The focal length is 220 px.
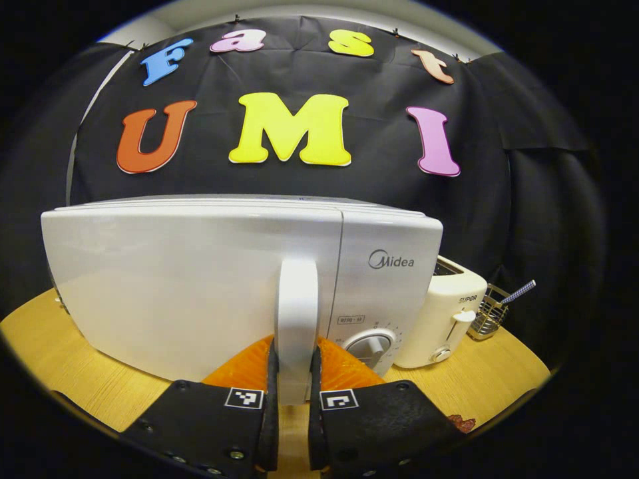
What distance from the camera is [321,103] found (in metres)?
0.54

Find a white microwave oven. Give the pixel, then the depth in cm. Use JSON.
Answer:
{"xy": [196, 279], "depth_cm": 12.2}

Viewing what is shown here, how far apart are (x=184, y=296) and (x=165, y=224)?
0.194ft

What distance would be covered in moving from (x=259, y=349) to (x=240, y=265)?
6.4cm

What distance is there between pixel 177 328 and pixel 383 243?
6.82 inches

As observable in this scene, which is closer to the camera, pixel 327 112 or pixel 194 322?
pixel 194 322

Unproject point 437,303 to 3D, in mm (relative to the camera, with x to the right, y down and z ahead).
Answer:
(138, 82, 209)

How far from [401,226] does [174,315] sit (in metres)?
0.18

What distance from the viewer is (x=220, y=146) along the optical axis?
525 mm

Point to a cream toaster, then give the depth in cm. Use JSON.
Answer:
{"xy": [442, 320], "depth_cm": 21.2}

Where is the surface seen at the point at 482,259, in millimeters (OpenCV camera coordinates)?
(647, 82, 656)

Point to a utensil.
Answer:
[492,309]

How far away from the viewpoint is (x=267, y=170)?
0.56 metres

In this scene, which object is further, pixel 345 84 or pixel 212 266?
pixel 345 84

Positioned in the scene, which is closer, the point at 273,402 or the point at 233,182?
the point at 273,402

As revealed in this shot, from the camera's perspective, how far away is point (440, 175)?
585 millimetres

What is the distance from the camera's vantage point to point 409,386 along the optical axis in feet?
0.22

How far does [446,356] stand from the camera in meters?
0.24

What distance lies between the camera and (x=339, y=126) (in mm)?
556

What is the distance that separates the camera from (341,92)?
1.773 feet
